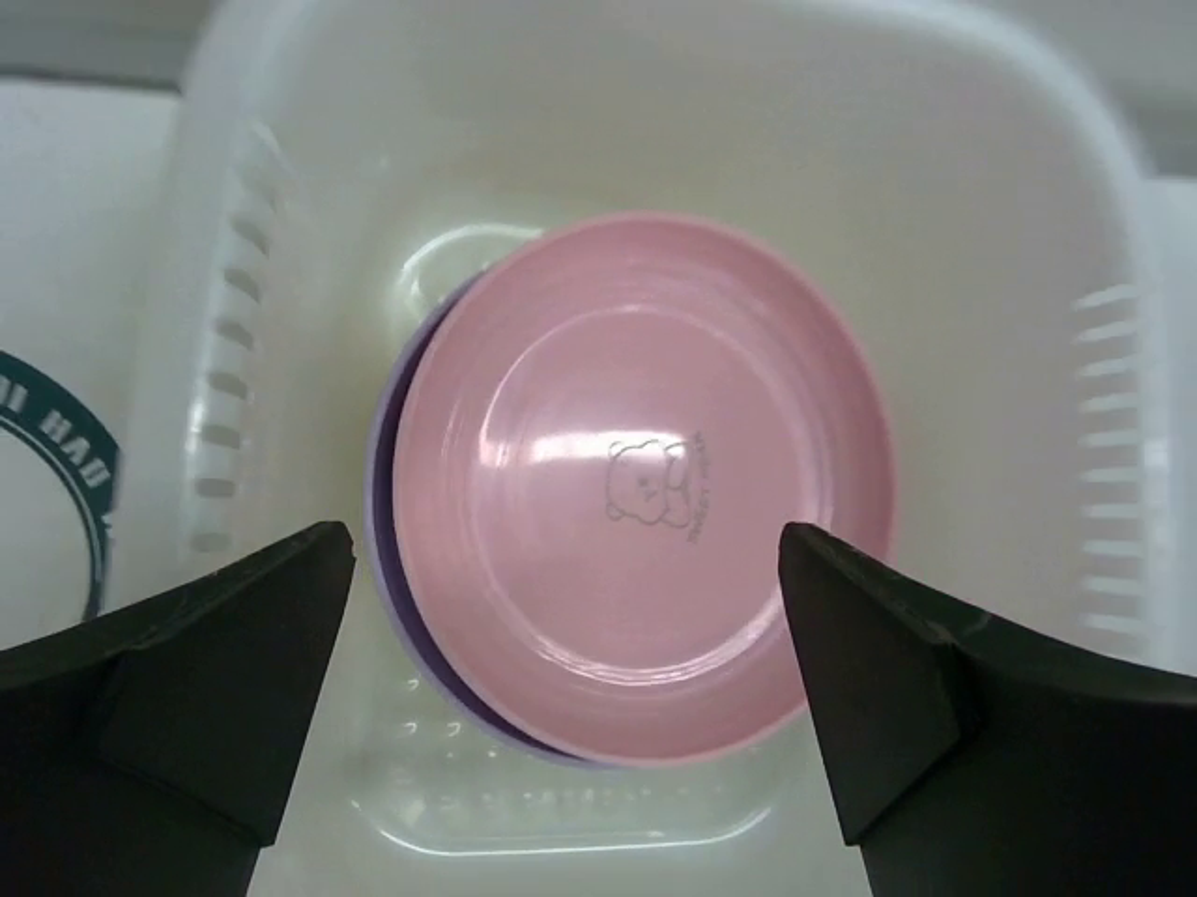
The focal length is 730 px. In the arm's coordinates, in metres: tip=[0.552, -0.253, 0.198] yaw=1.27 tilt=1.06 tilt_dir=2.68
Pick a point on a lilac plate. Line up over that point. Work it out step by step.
Lilac plate: pixel (391, 563)
Going straight down, the gripper lands at: (498, 550)
Offset right in the picture ≈ -0.036 m
Offset up in the picture ≈ -0.005 m
Picture right, in the arm's axes = (cos(yaw), sin(yaw)) = (cos(1.27), sin(1.27)) = (0.296, 0.955)
Picture up, in the arm's axes = (-sin(yaw), cos(yaw)) = (-0.955, 0.296)
Move = offset right × picture right + offset up × picture up = -0.036 × (0.296, 0.955) + (-0.005) × (-0.955, 0.296) = (-0.006, -0.036) m
New position = tip + move = (0.552, -0.253) + (-0.006, -0.036) = (0.546, -0.289) m
Length of the move = √((-0.006)² + (-0.036)²) = 0.036 m
Lined up already (within 0.02 m)? 0.036 ≥ 0.02, so no
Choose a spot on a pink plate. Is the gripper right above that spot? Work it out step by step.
Pink plate: pixel (646, 484)
Going straight down, the gripper lands at: (498, 550)
Offset right in the picture ≈ 0.055 m
Offset up in the picture ≈ 0.024 m
Picture right, in the arm's axes = (cos(yaw), sin(yaw)) = (cos(1.27), sin(1.27)) = (0.296, 0.955)
Picture up, in the arm's axes = (-sin(yaw), cos(yaw)) = (-0.955, 0.296)
Move = offset right × picture right + offset up × picture up = 0.055 × (0.296, 0.955) + 0.024 × (-0.955, 0.296) = (-0.007, 0.060) m
New position = tip + move = (0.552, -0.253) + (-0.007, 0.060) = (0.545, -0.193) m
Length of the move = √((-0.007)² + 0.060²) = 0.060 m
Lined up (within 0.02 m)? 0.060 ≥ 0.02, so no
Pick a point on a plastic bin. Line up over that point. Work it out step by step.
Plastic bin: pixel (225, 281)
Going straight down, the gripper lands at: (498, 550)
Offset right in the picture ≈ -0.075 m
Offset up in the picture ≈ 0.058 m
Picture right, in the arm's axes = (cos(yaw), sin(yaw)) = (cos(1.27), sin(1.27)) = (0.296, 0.955)
Picture up, in the arm's axes = (-sin(yaw), cos(yaw)) = (-0.955, 0.296)
Move = offset right × picture right + offset up × picture up = -0.075 × (0.296, 0.955) + 0.058 × (-0.955, 0.296) = (-0.078, -0.054) m
New position = tip + move = (0.552, -0.253) + (-0.078, -0.054) = (0.474, -0.307) m
Length of the move = √((-0.078)² + (-0.054)²) = 0.095 m
Lined up already (within 0.02 m)? 0.095 ≥ 0.02, so no
